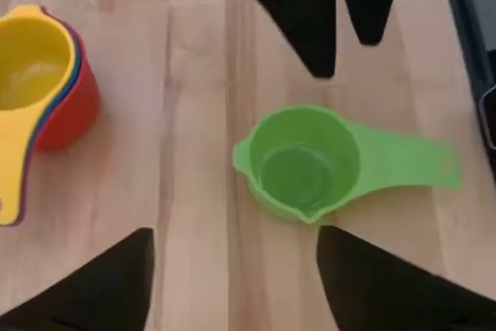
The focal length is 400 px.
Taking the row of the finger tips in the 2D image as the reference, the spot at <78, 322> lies below it.
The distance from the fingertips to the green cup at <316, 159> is 18 cm.
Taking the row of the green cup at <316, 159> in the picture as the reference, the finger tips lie below it.
